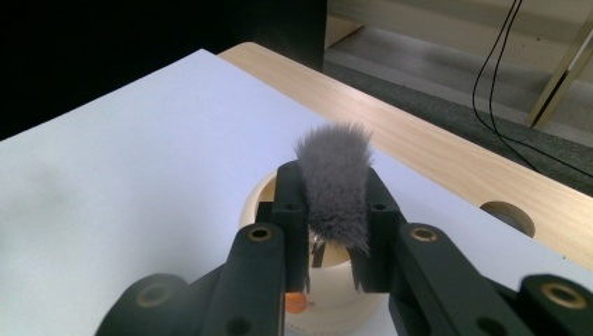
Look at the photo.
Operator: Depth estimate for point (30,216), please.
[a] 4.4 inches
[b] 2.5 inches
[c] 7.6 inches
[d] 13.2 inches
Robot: [d]
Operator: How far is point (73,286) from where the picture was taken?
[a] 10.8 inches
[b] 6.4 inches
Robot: [a]
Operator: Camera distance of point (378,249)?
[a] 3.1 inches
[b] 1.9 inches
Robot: [a]
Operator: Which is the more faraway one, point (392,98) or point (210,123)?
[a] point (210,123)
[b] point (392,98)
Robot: [b]
